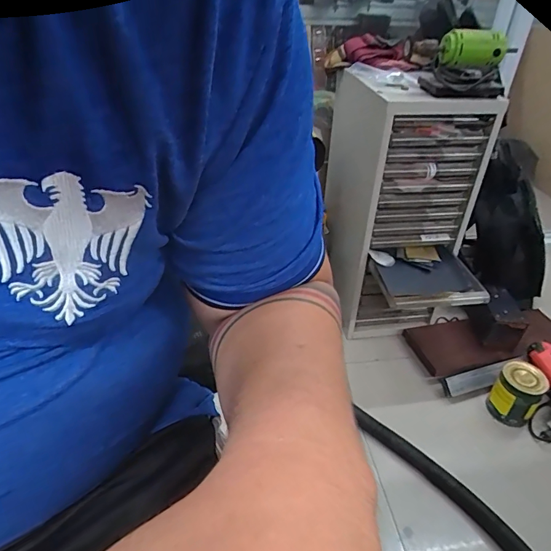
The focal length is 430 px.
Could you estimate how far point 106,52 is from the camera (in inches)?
6.91

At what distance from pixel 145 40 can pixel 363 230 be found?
0.96 metres

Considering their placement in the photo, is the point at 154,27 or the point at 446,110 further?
the point at 446,110

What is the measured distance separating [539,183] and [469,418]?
1.25m

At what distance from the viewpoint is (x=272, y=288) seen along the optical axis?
0.31m

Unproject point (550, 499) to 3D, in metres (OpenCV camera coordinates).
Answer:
(0.644, 0.523, 1.008)

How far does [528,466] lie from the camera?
41.27 inches

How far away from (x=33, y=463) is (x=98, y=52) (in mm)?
233

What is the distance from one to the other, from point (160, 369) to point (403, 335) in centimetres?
108.4

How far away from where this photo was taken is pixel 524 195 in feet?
4.05

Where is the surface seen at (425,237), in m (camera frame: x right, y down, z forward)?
(0.405, -0.104, 1.161)

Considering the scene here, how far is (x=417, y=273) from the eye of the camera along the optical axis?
3.802 feet

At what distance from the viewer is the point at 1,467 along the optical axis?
0.25 m

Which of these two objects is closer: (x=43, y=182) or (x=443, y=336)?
(x=43, y=182)

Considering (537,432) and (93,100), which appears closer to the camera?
(93,100)

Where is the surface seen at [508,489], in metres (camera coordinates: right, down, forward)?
(0.586, 0.538, 1.085)

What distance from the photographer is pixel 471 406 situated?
1156 mm

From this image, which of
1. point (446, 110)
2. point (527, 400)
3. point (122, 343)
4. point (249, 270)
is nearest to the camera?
point (249, 270)

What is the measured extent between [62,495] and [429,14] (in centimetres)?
120.7

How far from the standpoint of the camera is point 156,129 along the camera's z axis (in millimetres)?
192

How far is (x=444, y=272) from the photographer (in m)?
1.11

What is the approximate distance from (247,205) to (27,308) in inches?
4.97

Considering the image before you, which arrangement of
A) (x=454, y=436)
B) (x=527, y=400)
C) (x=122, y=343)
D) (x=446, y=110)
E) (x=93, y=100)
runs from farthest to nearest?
(x=454, y=436) → (x=527, y=400) → (x=446, y=110) → (x=122, y=343) → (x=93, y=100)
